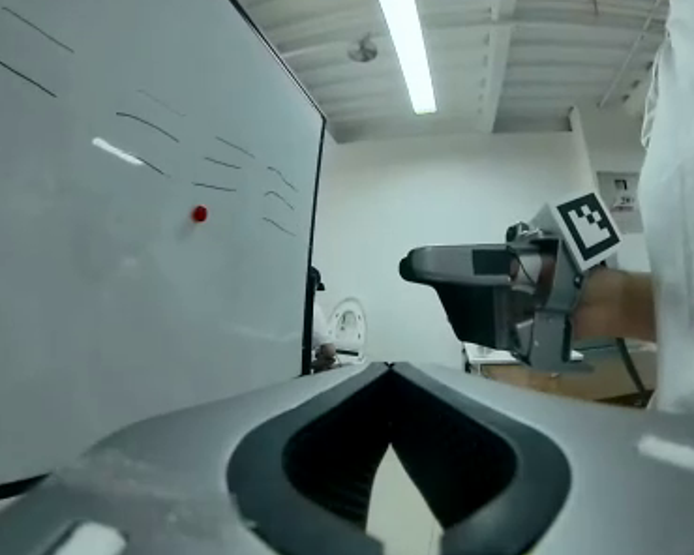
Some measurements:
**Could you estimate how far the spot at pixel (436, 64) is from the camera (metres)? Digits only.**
1.83

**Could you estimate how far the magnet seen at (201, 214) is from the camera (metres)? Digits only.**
0.53

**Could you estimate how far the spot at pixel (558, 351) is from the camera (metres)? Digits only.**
0.20

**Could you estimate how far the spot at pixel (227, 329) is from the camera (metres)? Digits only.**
0.63

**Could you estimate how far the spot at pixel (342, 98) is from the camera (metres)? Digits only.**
2.37

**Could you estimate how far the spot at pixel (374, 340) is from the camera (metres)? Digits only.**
2.59

